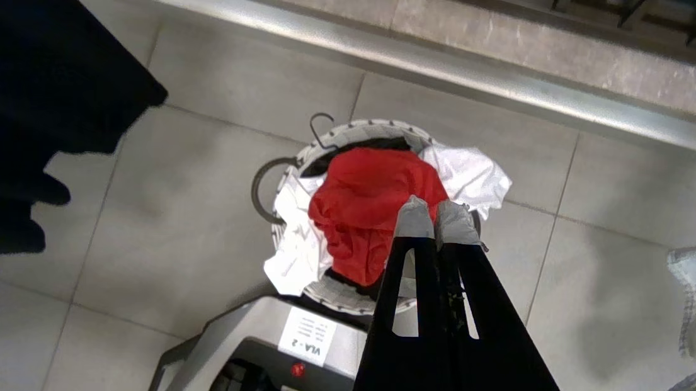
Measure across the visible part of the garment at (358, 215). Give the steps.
Actual size ~ 21.8 cm
Endpoints: (328, 248), (415, 155)
Size in the image = sqrt((415 - 328)**2 + (248 - 155)**2) = 127 px
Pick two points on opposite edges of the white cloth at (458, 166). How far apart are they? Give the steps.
Actual size ~ 16.1 cm
Endpoints: (435, 143), (499, 207)
Size in the image = sqrt((499 - 435)**2 + (207 - 143)**2) = 91 px
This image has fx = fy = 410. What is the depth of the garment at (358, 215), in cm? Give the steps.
Distance = focal length * actual size / size in the image = 410 * 21.8 / 127 = 70.4 cm
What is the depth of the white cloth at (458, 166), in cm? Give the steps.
Distance = focal length * actual size / size in the image = 410 * 16.1 / 91 = 72.5 cm
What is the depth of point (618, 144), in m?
1.070
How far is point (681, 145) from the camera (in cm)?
100.9
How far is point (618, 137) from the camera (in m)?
1.056
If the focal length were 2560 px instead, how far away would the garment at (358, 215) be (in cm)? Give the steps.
Distance = focal length * actual size / size in the image = 2560 * 21.8 / 127 = 439.4 cm
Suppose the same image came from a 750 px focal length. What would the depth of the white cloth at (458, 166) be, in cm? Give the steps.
Distance = focal length * actual size / size in the image = 750 * 16.1 / 91 = 132.7 cm
